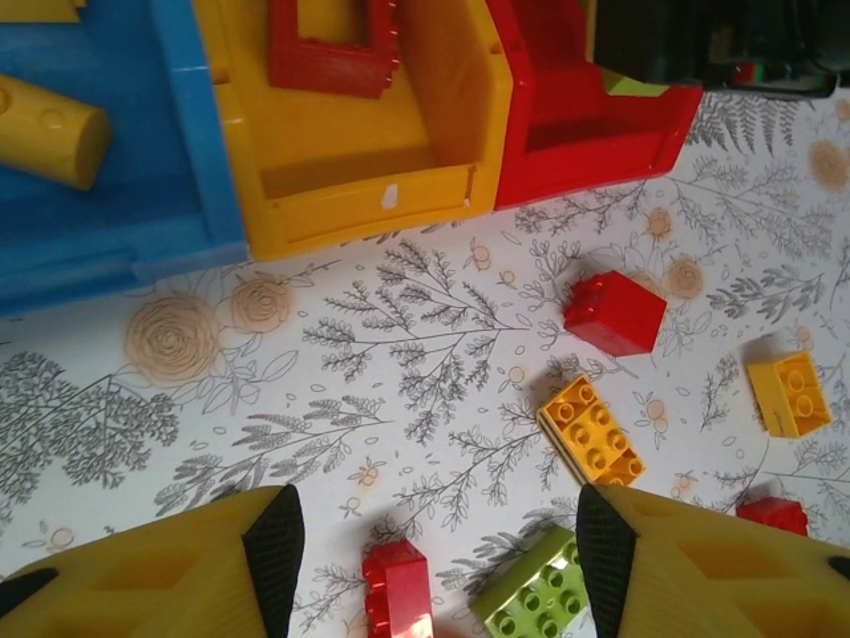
If a tool must reach the red lego near <399, 584> from the side facing the green lego near <537, 598>, is that right or left, from the camera's view?
=> right
Moving the green lego near <537, 598> only sideways to close the gap with the red lego near <399, 584>, does it go left or right?
=> left
